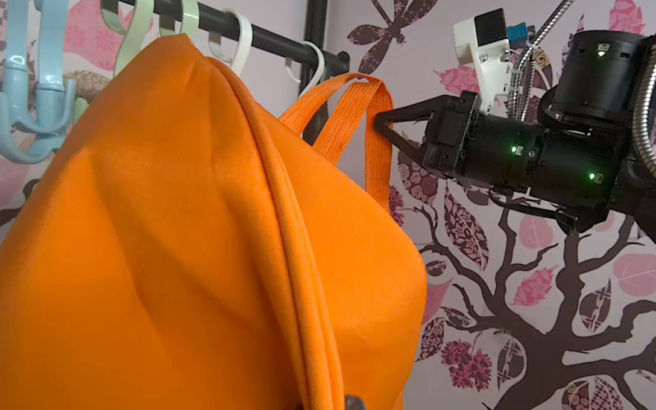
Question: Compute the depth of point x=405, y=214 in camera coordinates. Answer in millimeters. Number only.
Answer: 764

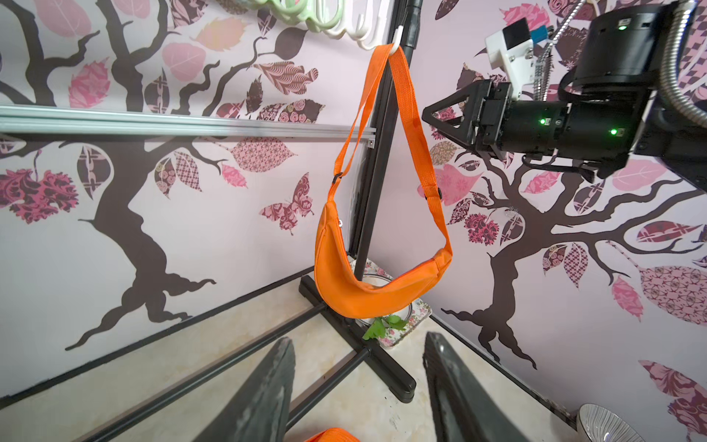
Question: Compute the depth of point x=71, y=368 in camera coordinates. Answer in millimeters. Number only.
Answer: 459

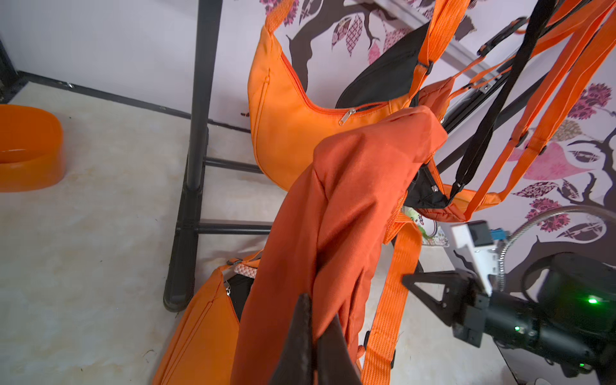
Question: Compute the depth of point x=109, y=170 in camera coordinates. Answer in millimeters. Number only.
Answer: 402

